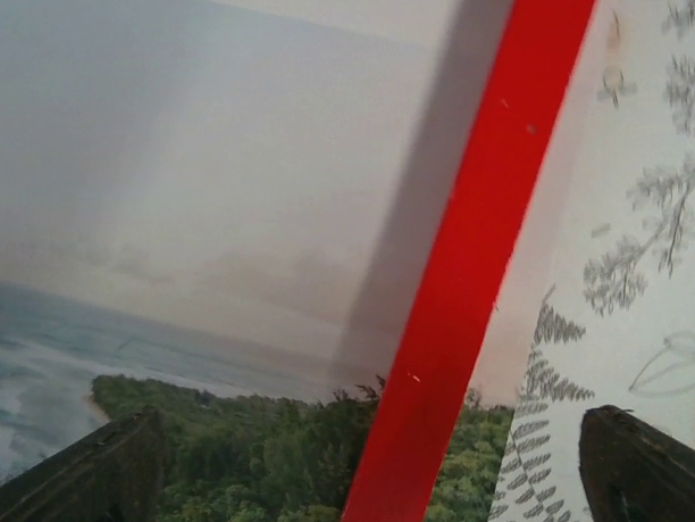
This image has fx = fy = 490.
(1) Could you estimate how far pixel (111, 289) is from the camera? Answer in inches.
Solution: 6.0 in
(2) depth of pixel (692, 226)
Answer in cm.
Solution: 14.1 cm
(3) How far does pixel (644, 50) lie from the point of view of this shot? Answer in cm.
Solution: 13.9 cm
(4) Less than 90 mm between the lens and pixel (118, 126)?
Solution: no
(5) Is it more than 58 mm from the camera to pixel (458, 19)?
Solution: yes
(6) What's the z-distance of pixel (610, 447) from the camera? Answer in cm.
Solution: 8.2 cm
